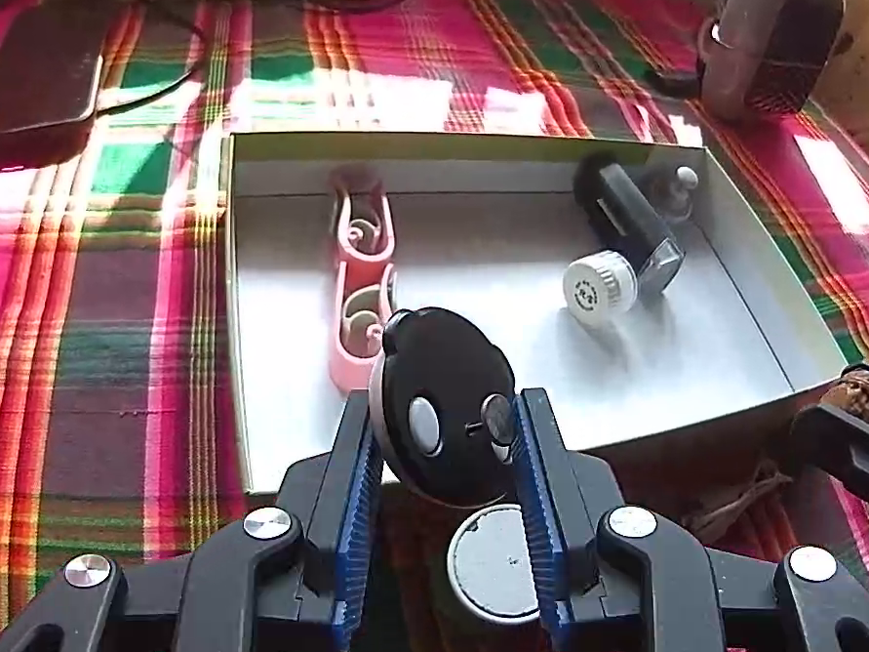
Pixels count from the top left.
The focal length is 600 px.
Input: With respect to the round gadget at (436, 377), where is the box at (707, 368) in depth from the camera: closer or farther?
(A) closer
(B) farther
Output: (B) farther
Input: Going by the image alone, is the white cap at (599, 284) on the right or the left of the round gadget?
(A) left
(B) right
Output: (B) right
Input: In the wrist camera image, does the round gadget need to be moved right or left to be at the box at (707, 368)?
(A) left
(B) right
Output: (B) right
